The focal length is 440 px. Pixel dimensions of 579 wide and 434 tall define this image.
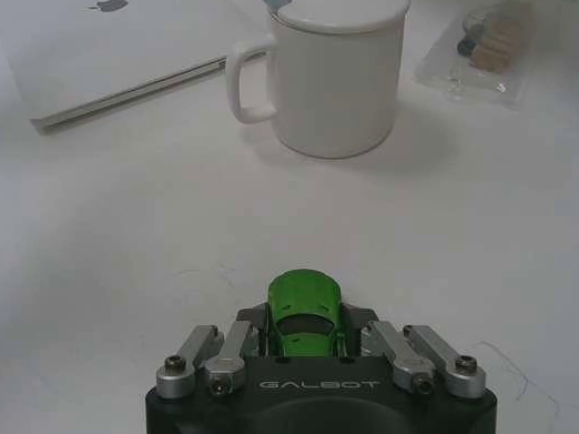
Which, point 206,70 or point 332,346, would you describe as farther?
point 206,70

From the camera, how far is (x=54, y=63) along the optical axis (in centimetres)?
37.5

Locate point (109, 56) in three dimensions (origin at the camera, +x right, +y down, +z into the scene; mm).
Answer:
(-160, -143, 380)

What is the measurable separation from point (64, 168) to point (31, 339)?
0.431ft

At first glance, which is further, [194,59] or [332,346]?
[194,59]

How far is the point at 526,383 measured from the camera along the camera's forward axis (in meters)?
0.204

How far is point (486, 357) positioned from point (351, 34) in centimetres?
18.3

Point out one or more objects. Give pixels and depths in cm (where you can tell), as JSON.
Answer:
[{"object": "green toy car", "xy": [307, 313], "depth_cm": 19.1}, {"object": "small clear packet", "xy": [489, 46]}, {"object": "closed silver laptop", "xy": [112, 33], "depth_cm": 40.4}, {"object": "white mug", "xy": [329, 61], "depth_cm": 25.0}]

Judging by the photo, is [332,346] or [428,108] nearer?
[332,346]

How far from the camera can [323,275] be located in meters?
0.212

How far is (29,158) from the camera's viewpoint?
31.5 centimetres

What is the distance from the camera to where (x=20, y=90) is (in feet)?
1.159

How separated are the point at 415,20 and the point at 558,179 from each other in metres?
0.229

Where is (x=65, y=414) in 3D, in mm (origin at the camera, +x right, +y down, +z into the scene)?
(-105, 93, 200)

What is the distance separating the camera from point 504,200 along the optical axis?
277 millimetres

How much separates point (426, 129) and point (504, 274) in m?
0.128

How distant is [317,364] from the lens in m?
0.135

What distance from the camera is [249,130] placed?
327 mm
